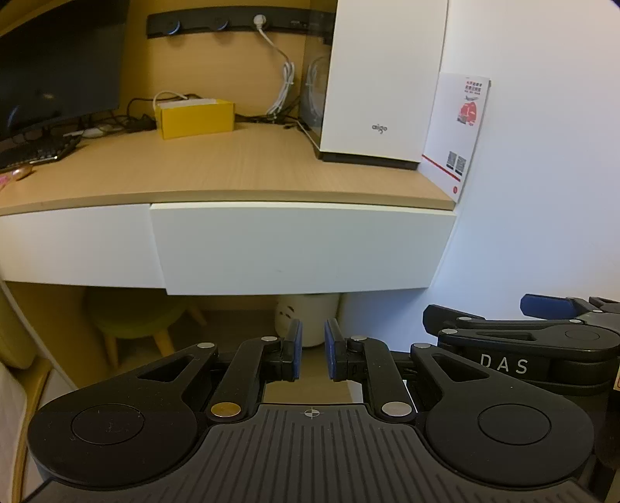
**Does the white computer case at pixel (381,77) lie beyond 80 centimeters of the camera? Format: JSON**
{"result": false}

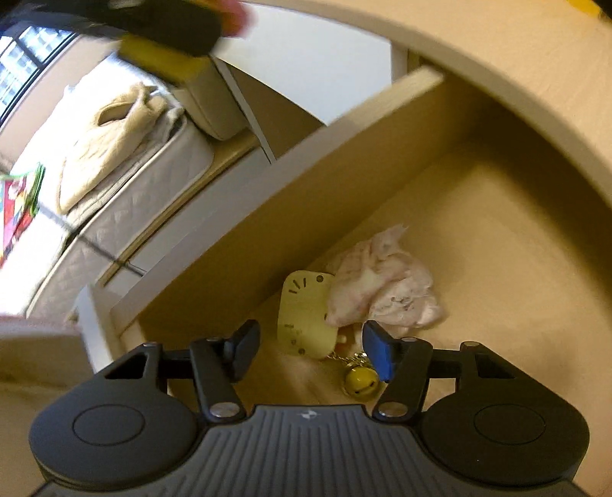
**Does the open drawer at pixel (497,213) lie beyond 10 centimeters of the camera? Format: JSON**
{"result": true}

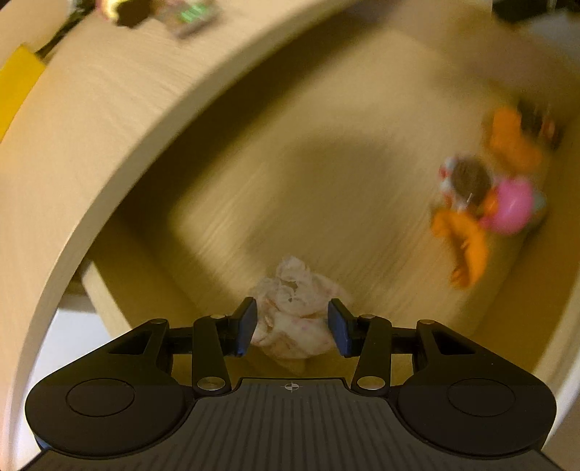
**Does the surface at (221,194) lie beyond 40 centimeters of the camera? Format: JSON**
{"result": false}

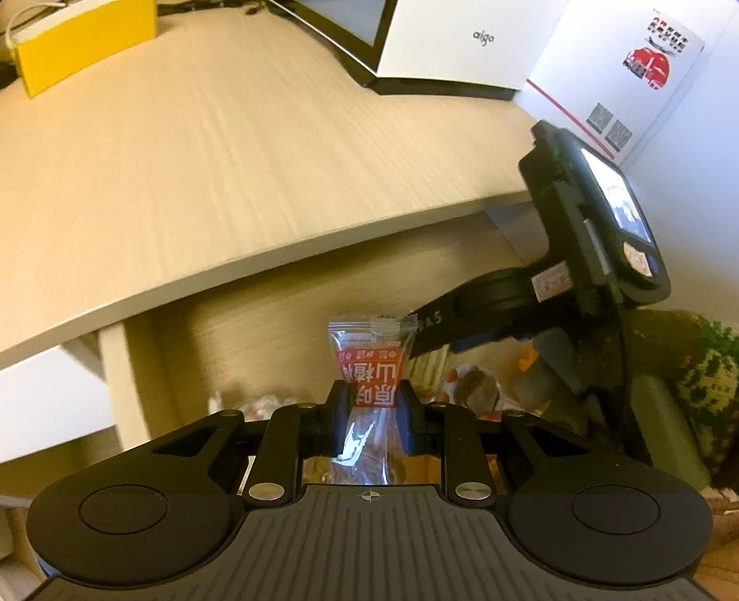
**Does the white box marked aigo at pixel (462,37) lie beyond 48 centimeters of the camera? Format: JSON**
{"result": false}

